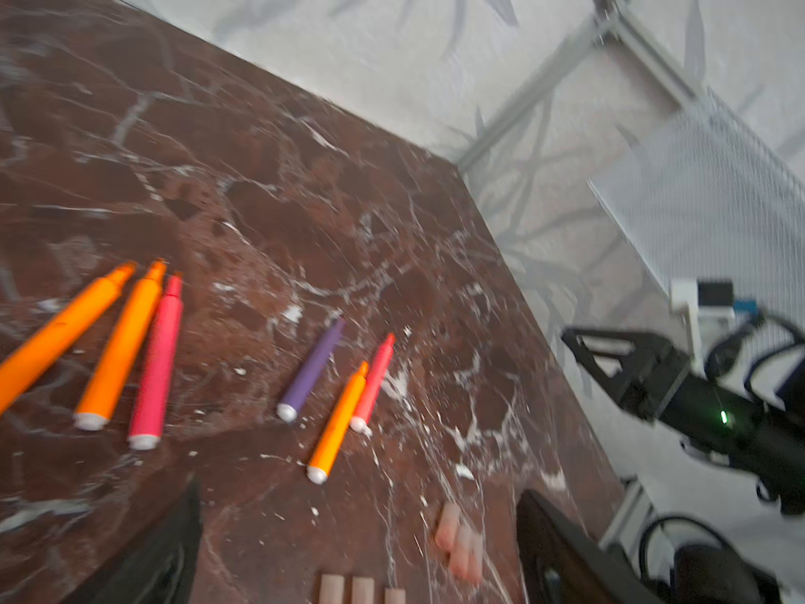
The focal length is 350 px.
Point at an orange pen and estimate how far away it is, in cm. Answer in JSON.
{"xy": [95, 408], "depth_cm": 19.9}
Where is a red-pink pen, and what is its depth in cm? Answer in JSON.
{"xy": [154, 386], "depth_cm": 22.3}
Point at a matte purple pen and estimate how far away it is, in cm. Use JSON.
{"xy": [300, 388], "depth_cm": 28.8}
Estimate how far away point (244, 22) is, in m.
0.482
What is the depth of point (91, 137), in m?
0.290
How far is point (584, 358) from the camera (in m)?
0.360
